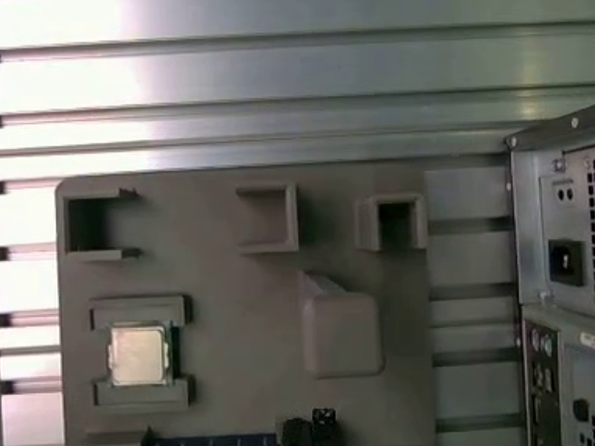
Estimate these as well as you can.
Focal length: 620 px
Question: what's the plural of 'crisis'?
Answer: crises

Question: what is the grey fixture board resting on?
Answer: it's resting on a ridged metal surface.

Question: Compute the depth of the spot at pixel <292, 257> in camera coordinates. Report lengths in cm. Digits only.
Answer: 36.7

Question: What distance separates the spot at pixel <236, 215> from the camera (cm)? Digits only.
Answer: 36.5

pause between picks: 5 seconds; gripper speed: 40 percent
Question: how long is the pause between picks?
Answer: 5 seconds

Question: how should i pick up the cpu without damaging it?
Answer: hold it gently by its edges and don't touch the contacts underneath.

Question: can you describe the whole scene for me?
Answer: a grey board with several raised holders sits on a shiny, ridged metal surface, and a square chip with a metal lid rests in one of the holders. part of a metal computer case shows at the right edge, and there's something blue and black at the bottom.

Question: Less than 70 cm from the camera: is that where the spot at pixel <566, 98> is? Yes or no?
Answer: Yes.

